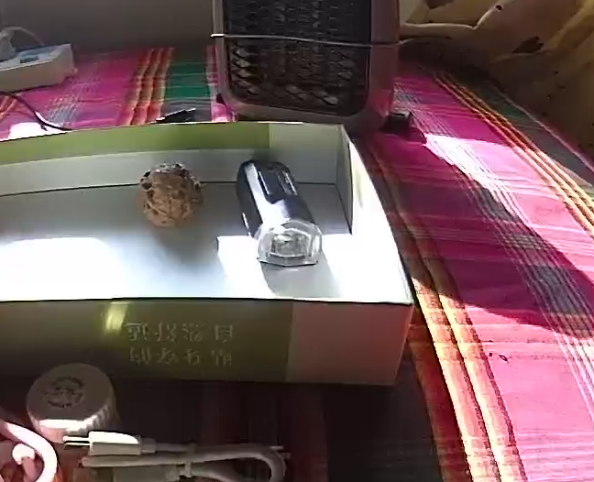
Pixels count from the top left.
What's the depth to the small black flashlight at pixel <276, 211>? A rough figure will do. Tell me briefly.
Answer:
Estimated at 24 centimetres.
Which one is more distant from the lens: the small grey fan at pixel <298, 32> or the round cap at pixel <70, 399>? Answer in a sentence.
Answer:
The small grey fan is the more distant one.
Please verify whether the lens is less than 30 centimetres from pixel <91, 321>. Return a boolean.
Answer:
true
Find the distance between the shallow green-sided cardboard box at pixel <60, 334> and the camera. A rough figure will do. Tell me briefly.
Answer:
16 centimetres.
